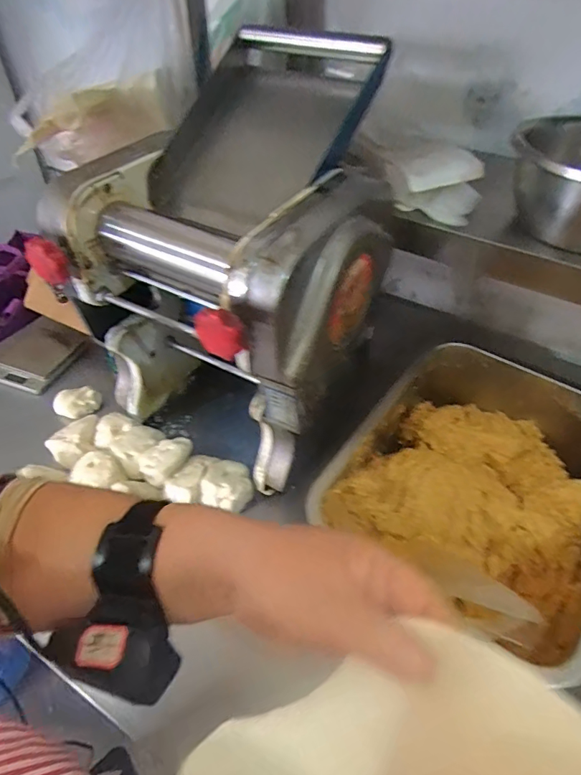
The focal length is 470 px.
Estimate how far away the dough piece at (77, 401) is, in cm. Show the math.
Edges: (52, 407), (102, 398)
True size ≈ 7.8 cm
Size in the image = √((102 − 52)² + (407 − 398)²) = 51 px
Depth = focal length × true size ÷ size in the image = 470 × 7.8 ÷ 51 = 71.9 cm
